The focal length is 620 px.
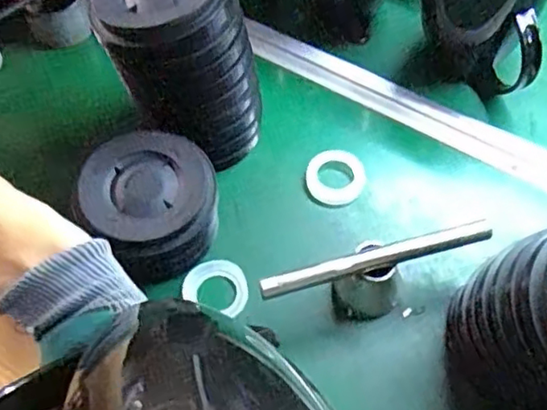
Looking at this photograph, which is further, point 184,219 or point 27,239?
point 184,219

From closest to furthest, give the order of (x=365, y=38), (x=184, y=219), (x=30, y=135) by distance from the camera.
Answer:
(x=184, y=219)
(x=365, y=38)
(x=30, y=135)

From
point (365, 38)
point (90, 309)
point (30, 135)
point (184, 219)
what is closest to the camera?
point (90, 309)

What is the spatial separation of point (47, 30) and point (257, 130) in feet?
0.95

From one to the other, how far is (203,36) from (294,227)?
209 millimetres

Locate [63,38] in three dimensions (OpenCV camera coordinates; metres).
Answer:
(-0.247, -0.196, 0.734)

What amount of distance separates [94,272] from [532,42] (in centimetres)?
48.5

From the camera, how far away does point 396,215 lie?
0.61 metres

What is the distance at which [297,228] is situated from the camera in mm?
619

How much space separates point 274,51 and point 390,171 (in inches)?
7.46

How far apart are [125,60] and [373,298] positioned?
30.2 cm

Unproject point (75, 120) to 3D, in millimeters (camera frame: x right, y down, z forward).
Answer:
(-272, -117, 854)

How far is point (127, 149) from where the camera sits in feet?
1.83

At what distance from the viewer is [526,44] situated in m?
0.60

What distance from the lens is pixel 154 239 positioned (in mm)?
516

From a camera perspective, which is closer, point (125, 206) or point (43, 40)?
point (125, 206)

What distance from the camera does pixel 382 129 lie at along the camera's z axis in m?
0.66

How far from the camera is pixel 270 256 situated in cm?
60.7

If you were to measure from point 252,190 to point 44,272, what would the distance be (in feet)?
1.08

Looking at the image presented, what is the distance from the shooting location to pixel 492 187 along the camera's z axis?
62.5cm

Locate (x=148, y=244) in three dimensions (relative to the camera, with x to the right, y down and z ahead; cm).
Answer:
(-10.4, 3.3, 51.8)

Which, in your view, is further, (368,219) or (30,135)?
(30,135)

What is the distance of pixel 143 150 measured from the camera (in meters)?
0.55
